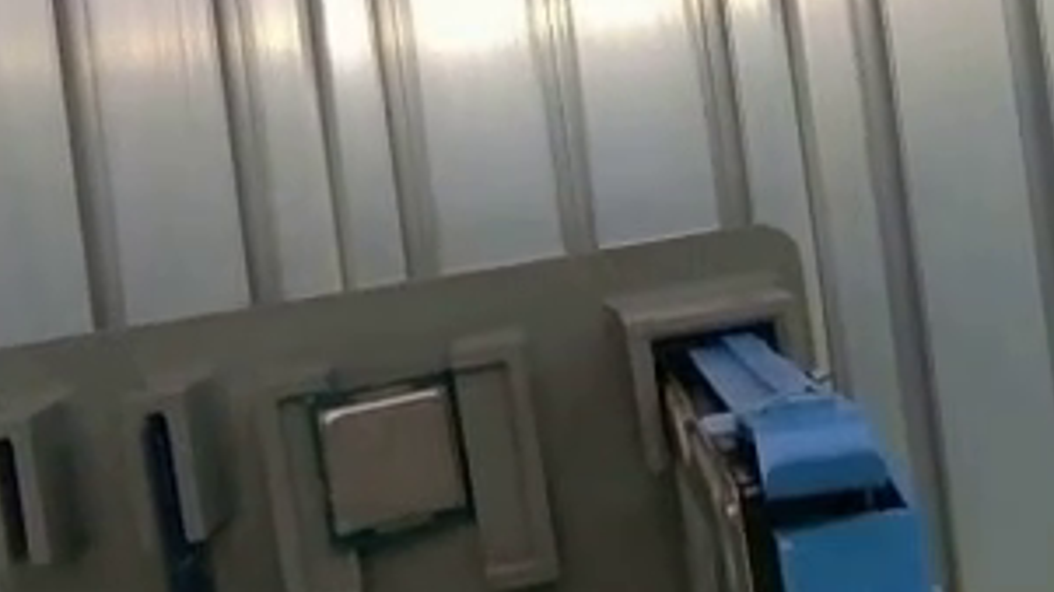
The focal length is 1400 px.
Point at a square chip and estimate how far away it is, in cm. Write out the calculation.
Location: (390, 460)
Edge pixels: (381, 394), (403, 529)
Apparent size = sqrt((403 - 381)**2 + (529 - 394)**2) = 137 px
Real size ~ 3.3 cm
Depth = focal length * real size / apparent size = 1400 * 3.3 / 137 = 33.7 cm
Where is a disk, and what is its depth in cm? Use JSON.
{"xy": [796, 506], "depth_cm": 19.5}
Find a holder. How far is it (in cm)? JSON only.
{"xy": [530, 345], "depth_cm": 34.2}
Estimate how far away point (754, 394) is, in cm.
23.8
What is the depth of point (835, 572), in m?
0.192
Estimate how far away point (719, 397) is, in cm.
24.7
